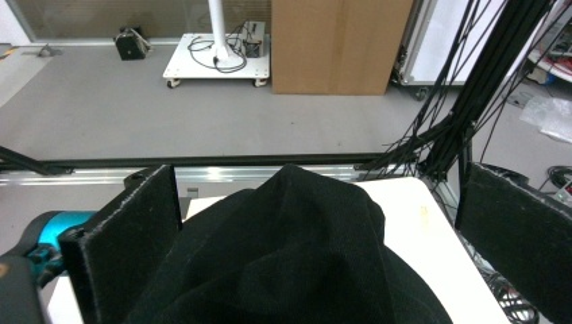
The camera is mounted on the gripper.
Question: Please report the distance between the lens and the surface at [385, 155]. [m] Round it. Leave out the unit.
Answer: 1.4

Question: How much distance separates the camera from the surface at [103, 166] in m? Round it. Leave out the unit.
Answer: 1.4

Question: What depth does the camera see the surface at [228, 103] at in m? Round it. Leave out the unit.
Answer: 1.8

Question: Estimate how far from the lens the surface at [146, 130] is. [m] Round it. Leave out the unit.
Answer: 1.6

